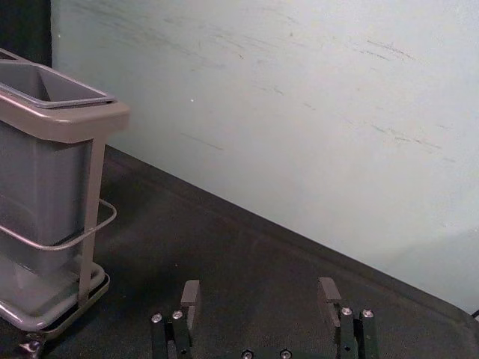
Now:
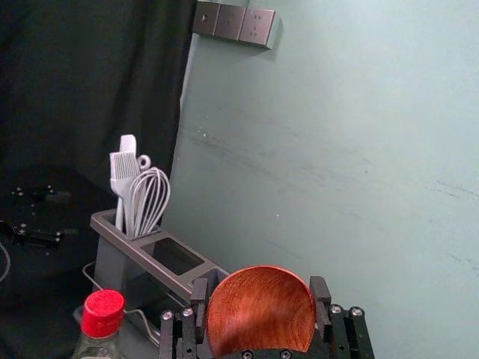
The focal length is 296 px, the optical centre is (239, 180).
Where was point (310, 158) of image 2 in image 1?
[226, 22]
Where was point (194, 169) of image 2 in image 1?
[82, 49]
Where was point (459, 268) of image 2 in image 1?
[381, 140]
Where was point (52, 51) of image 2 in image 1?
out of view
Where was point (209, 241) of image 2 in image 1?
[115, 142]
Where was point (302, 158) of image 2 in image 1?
[217, 22]
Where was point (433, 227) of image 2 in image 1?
[360, 97]
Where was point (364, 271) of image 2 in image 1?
[287, 155]
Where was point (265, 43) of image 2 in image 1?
out of view
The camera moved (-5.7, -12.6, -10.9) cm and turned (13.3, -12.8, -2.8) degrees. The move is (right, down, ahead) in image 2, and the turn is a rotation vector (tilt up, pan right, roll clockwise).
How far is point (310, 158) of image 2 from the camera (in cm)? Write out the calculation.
Same point in image 1: (226, 22)
Lens distortion: small
Corrected for the turn = (226, 22) rotated by (-13.3, 12.8, 2.8) degrees = (297, 101)
Parallax in y = 101 − 158 = -57 px
Pixels from centre = 101 − 180 = -79 px
Depth = (focal length × move down − pixels from centre × move ahead) ÷ parallax = (296 × (-12.6) − (-79) × (-10.9)) ÷ (-57) = (-3729.6 − 861.1) ÷ (-57) = -4590.7 ÷ (-57) = 80.5 cm
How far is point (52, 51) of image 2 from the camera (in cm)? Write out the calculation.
Same point in image 1: out of view, so can't triangulate
Depth by eye ≈ 71.8 cm
